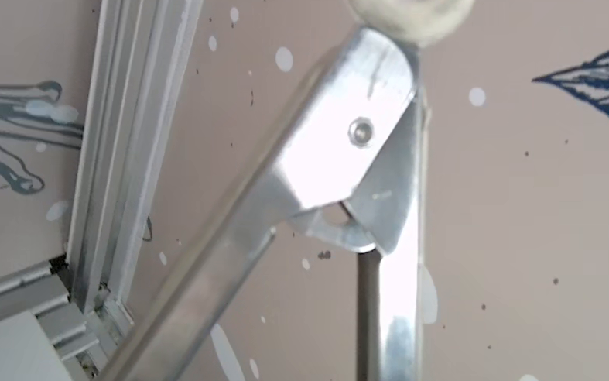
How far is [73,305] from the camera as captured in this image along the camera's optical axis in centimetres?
47.4

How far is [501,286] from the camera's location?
0.748 ft

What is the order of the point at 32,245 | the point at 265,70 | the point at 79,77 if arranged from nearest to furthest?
the point at 265,70, the point at 79,77, the point at 32,245

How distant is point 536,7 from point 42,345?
40.4 centimetres

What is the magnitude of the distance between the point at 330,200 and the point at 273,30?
22.2cm

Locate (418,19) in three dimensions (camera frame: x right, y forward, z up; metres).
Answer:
(0.018, 0.079, 0.025)

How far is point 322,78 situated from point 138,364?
4.7cm

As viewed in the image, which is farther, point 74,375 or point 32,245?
point 32,245

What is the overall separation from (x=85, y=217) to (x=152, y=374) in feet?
1.296

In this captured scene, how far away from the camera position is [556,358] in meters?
0.218

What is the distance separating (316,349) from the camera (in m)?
0.339

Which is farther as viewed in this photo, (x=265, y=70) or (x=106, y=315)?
(x=106, y=315)

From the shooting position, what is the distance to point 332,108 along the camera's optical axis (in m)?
0.080

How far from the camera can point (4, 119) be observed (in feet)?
1.304

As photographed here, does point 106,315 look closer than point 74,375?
No

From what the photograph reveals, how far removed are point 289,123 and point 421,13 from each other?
0.087 feet

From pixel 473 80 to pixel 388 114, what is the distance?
0.476 ft

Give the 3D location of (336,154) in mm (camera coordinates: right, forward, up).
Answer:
(6, 81, 5)

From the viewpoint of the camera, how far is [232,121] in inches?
13.11

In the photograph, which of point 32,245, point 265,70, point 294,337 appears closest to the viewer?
point 265,70

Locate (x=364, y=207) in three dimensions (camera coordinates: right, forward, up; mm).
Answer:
(10, 82, -2)

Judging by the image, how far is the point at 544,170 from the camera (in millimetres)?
198

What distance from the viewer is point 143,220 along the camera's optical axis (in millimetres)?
448
